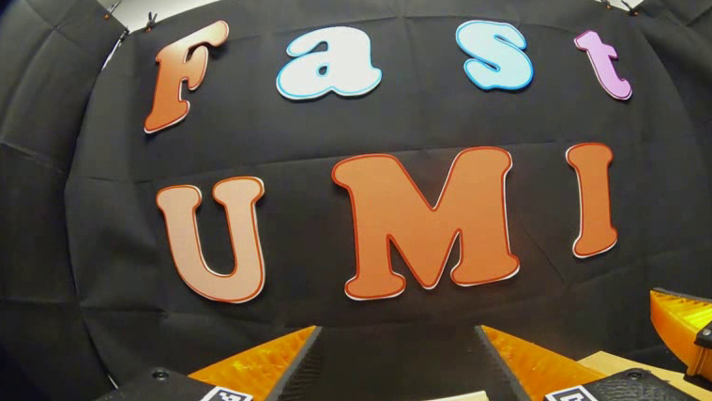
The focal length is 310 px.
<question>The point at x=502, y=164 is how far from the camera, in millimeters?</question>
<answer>470 mm</answer>
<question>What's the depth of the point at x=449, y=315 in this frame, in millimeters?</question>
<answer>465 mm</answer>
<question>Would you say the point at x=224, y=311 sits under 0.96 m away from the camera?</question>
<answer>yes</answer>
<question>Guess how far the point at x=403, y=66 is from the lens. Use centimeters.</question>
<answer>49.1 cm</answer>
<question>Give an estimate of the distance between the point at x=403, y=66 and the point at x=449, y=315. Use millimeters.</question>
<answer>510 mm</answer>
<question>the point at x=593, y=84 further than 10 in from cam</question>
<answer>yes</answer>
